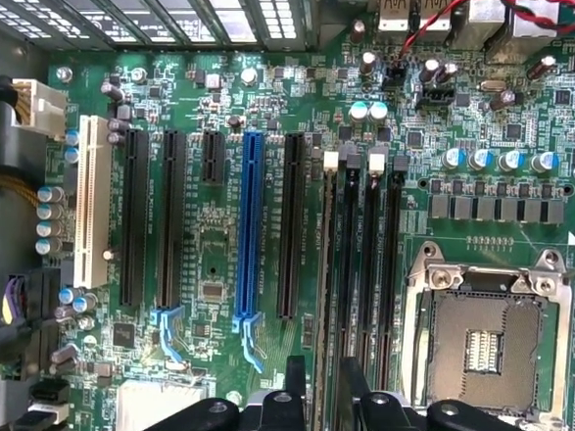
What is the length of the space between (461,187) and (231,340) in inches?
5.43

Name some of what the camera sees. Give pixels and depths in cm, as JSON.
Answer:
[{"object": "ram", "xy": [323, 299], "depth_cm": 19.0}, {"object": "empty processor socket", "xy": [484, 341], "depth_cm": 18.3}, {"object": "green motherboard", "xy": [215, 249], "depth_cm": 19.9}]

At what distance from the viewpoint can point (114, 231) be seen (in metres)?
0.204

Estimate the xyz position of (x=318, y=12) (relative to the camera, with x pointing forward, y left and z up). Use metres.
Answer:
(0.177, -0.014, 0.093)

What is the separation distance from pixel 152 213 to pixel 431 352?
0.516 ft

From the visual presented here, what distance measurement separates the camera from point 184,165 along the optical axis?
7.85 inches

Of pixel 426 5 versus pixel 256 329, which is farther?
pixel 256 329

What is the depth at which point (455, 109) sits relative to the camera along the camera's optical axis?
185 mm

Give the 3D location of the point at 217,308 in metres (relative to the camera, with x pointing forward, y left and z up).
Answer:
(0.199, 0.036, -0.048)

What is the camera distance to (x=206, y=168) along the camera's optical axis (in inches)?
7.50

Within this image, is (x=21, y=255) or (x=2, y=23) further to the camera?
(x=21, y=255)

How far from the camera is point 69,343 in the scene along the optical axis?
20.8 centimetres

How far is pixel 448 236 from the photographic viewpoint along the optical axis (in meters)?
0.185

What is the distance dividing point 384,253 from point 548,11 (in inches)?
4.72

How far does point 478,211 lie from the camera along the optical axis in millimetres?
179

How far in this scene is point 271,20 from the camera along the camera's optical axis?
16.5 cm

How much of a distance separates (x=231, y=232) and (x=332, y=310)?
64mm

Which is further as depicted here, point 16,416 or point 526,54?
point 16,416
